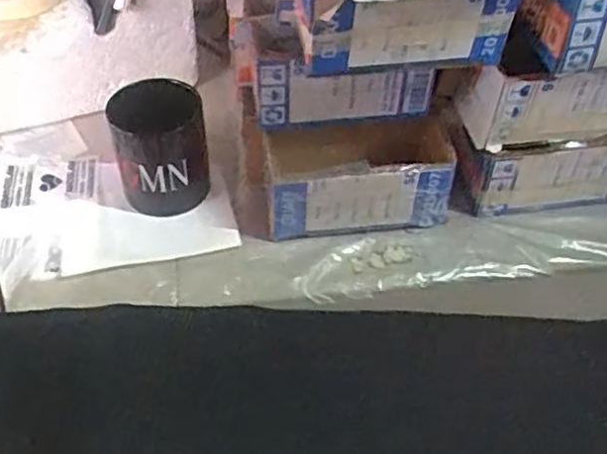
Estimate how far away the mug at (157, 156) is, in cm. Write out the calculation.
Edges: (157, 78), (157, 216)
True size: about 12.6 cm
Size in pixels = 216 - 78 = 138 px
Focal length: about 680 px
Distance = focal length * true size / size in pixels = 680 * 12.6 / 138 = 62.1 cm
